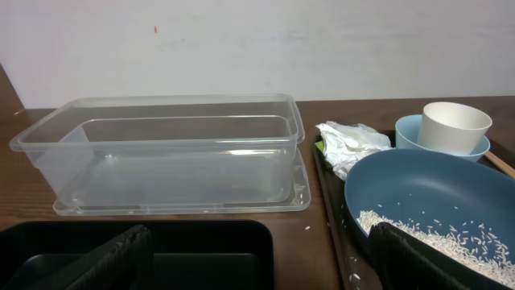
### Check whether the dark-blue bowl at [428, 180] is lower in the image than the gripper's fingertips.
no

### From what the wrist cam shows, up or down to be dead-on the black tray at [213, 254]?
down

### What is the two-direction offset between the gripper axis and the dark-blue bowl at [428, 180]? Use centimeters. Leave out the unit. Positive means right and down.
21.8, 11.6

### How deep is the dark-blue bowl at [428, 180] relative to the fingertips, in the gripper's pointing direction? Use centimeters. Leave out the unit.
21.0

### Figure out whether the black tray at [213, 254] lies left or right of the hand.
left

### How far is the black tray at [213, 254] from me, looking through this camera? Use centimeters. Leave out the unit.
26.9

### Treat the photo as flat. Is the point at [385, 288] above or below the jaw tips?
below

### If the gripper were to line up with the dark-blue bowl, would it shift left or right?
right

